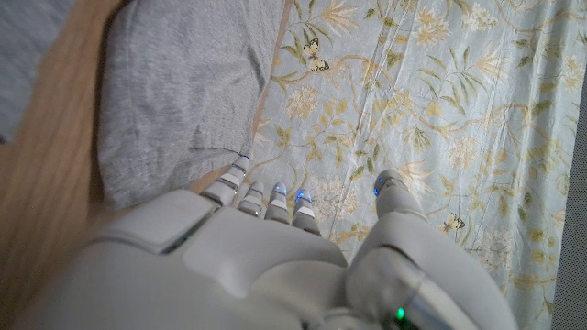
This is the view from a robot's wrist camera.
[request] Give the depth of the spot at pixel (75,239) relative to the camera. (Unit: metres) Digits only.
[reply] 0.114
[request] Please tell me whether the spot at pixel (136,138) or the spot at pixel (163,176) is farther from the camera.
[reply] spot at pixel (163,176)
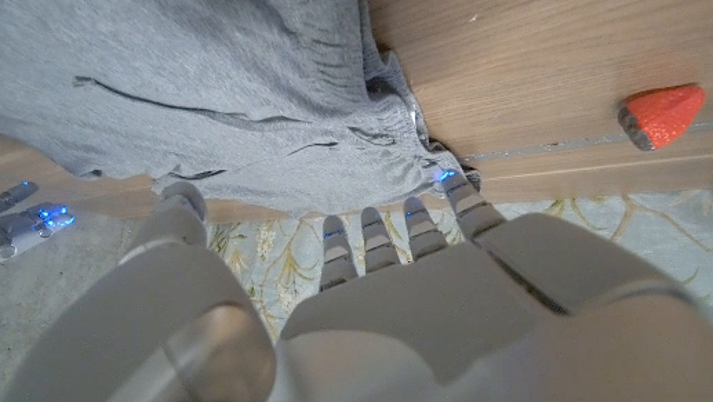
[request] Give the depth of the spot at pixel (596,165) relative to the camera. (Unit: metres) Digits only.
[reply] 0.403
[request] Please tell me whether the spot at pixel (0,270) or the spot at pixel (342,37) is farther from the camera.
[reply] spot at pixel (0,270)
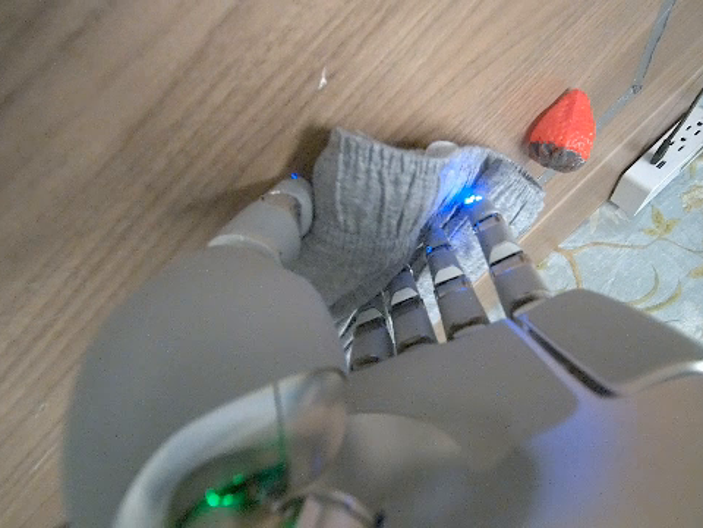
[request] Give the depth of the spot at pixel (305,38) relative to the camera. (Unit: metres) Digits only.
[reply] 0.111
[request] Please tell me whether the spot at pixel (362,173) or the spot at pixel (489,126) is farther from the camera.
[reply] spot at pixel (489,126)
